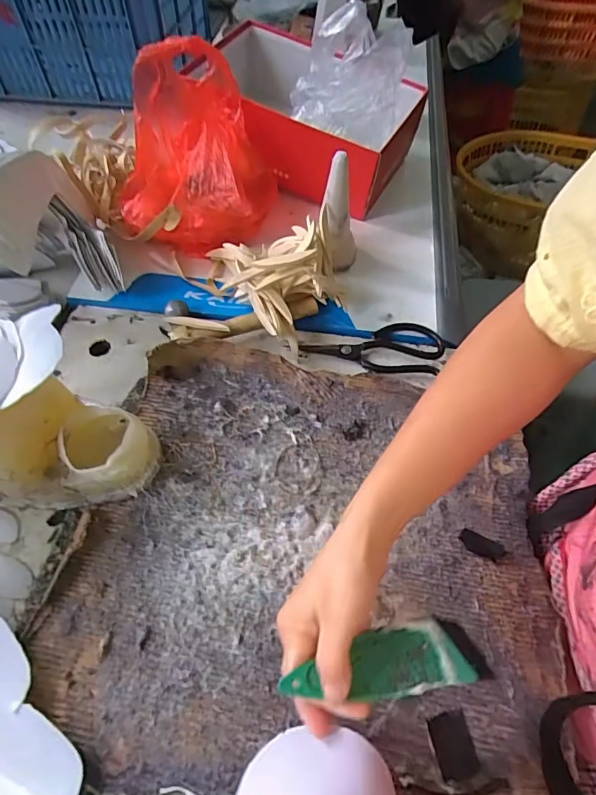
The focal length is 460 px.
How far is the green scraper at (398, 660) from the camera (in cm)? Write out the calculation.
Edge pixels: (277, 685), (477, 647)
True size ~ 12.7 cm
Apparent size = sqrt((477 - 277)**2 + (685 - 647)**2) = 204 px
Distance from the camera = focal length * true size / apparent size = 460 * 12.7 / 204 = 28.6 cm
